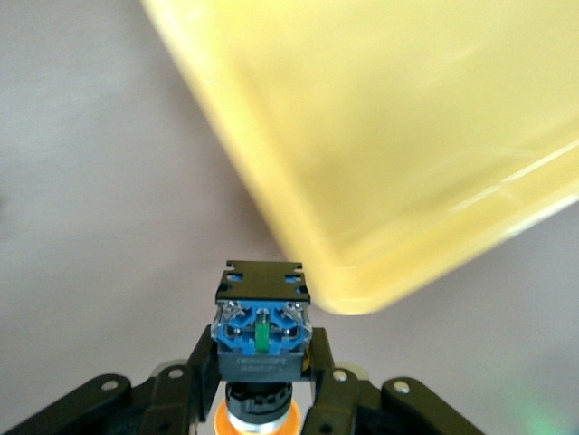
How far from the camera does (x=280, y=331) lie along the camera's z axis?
130 millimetres

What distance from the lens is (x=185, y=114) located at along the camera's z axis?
0.209 m

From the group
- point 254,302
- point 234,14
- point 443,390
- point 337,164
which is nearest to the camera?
point 254,302

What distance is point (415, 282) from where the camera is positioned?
25.3 centimetres

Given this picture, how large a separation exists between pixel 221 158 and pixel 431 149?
0.482 ft

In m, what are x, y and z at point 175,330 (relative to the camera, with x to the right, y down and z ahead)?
(-0.086, 0.083, 0.260)

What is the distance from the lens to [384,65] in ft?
0.727

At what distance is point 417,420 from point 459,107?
0.703ft

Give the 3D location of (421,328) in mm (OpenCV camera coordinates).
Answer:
(115, 97, 309)

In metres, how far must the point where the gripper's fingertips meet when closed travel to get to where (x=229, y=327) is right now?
0.040

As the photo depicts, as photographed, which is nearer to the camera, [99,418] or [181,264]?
[99,418]

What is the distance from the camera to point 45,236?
0.717ft

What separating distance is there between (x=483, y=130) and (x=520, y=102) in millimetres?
33

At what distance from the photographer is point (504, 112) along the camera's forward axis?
0.250 metres

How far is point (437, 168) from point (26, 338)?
0.314 m

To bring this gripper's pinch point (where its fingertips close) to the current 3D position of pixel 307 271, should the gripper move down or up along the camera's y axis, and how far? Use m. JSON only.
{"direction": "up", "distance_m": 0.025}

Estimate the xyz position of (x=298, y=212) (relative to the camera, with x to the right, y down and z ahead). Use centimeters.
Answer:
(0.4, -0.4, 21.7)

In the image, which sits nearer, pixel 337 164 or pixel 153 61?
pixel 153 61

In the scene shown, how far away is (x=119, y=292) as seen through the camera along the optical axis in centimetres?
24.1

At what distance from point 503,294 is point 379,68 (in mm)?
232

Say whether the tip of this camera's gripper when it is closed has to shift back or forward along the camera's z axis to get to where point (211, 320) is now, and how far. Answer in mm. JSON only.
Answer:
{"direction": "forward", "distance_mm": 99}

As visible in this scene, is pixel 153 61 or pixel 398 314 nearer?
pixel 153 61

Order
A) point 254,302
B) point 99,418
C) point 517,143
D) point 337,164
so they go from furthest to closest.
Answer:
point 517,143
point 337,164
point 254,302
point 99,418

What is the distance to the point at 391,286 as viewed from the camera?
25.6 centimetres

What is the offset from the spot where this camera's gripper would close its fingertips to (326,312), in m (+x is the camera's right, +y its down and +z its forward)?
(0.038, 0.015, 0.118)

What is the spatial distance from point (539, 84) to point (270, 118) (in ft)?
0.642

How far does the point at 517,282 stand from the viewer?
0.312 m
